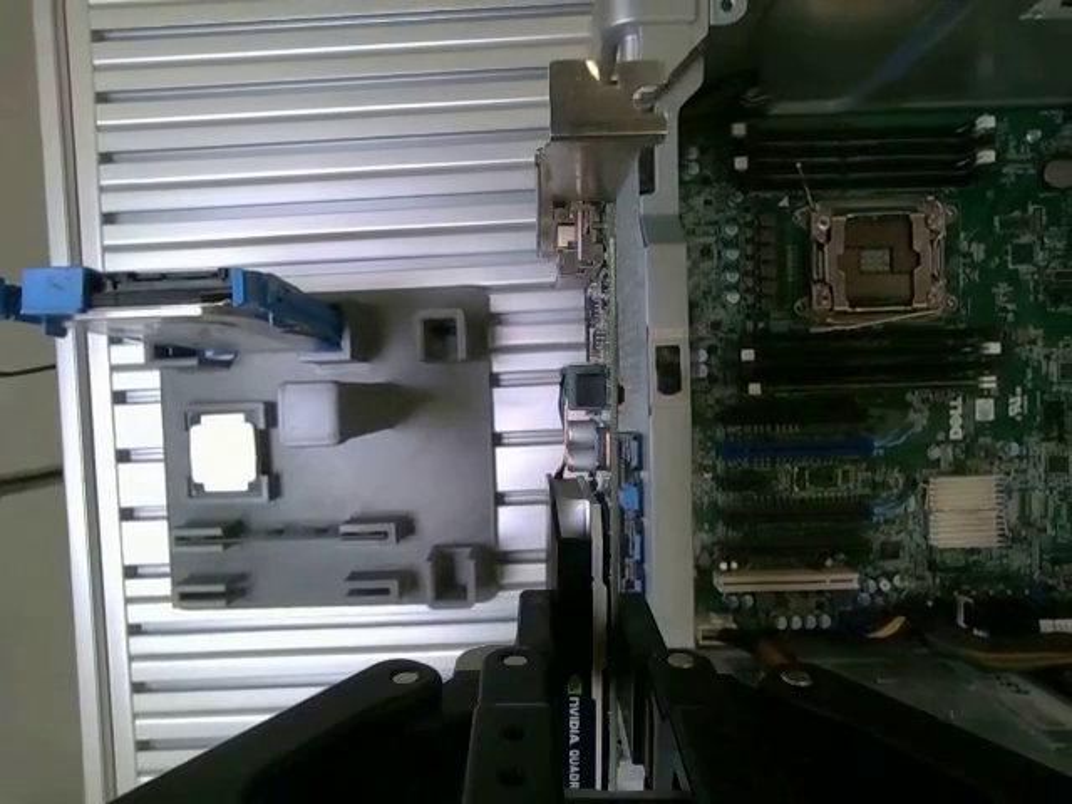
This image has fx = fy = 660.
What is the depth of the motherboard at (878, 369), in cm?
40.2
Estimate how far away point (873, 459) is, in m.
0.412
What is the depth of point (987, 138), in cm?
38.7
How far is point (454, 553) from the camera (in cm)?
42.5
